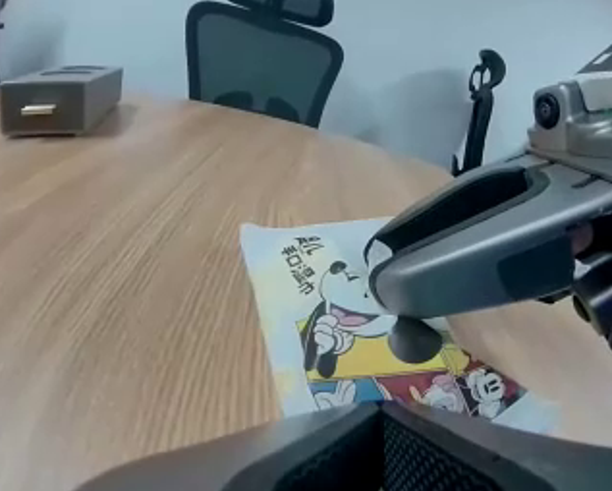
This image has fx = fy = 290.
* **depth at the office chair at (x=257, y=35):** 84.6 cm
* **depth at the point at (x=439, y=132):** 140.8 cm
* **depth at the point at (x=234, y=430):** 10.5 cm
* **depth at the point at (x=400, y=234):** 15.0 cm
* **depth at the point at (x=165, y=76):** 131.1 cm
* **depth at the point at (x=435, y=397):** 11.1 cm
